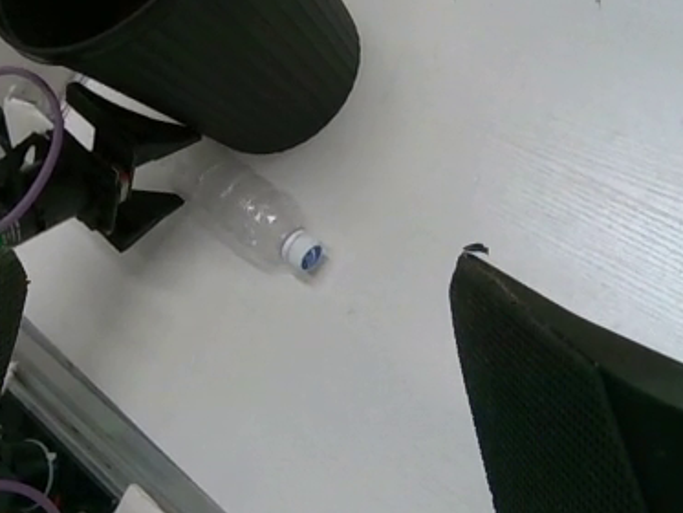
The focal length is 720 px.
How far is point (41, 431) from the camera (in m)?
0.734
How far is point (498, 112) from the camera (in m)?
0.604
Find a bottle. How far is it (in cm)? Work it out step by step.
Pixel: (255, 217)
Edge pixels: (228, 244), (272, 183)
Apparent size = √((272 − 228)² + (244 − 183)²) = 75 px
Physical size ≈ 7.3 cm
Depth = focal length × physical size ÷ apparent size = 720 × 7.3 ÷ 75 = 70.1 cm
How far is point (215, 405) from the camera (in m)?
0.648
